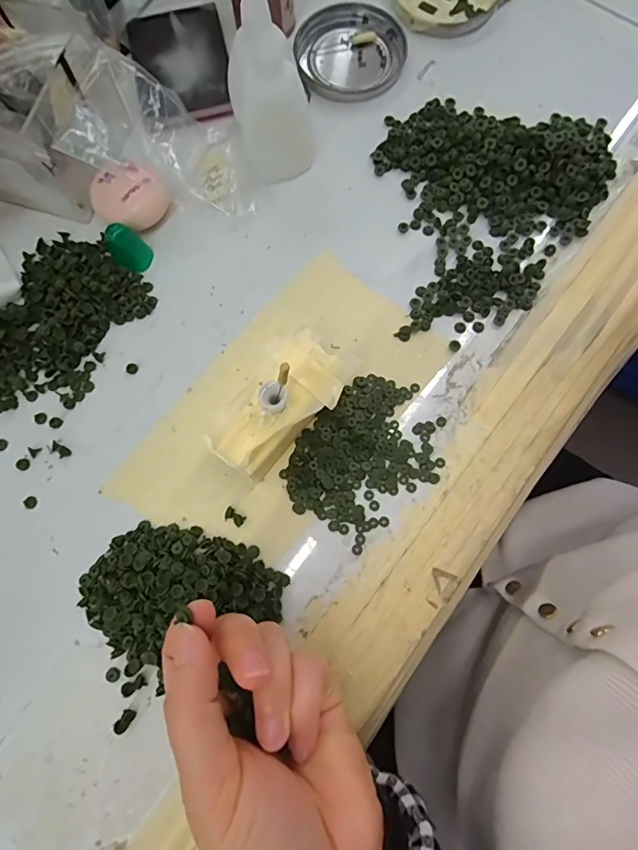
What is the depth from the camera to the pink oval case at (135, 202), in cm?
28.8
